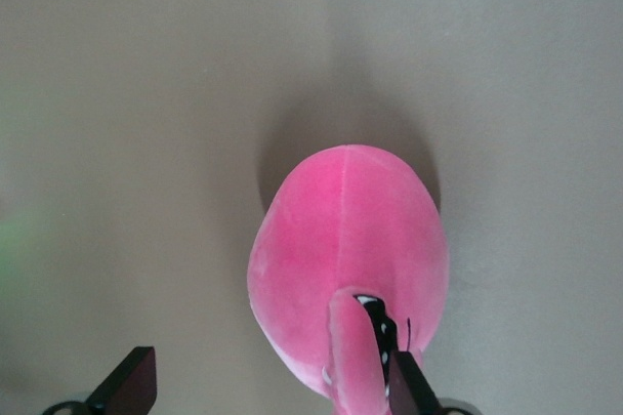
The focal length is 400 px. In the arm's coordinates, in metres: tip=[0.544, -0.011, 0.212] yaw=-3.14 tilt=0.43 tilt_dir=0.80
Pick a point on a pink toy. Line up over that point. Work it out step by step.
Pink toy: pixel (348, 261)
Going straight down, the gripper lands at: (313, 296)
Gap right in the image ≈ 0.018 m
Gap up in the image ≈ 0.022 m
Image right, in the arm's axes = (cos(yaw), sin(yaw)) = (cos(-3.14), sin(-3.14)) = (-1.000, -0.002)
Image up, in the arm's axes = (-sin(yaw), cos(yaw)) = (0.002, -1.000)
Move = gap right × image right + gap up × image up = 0.018 × (-1.000, -0.002) + 0.022 × (0.002, -1.000) = (-0.018, -0.022) m
Target = tip + move = (0.544, -0.011) + (-0.018, -0.022) = (0.526, -0.033) m
Length of the move = √((-0.018)² + (-0.022)²) = 0.028 m
Lined up already (within 0.02 m)? 0.028 ≥ 0.02, so no
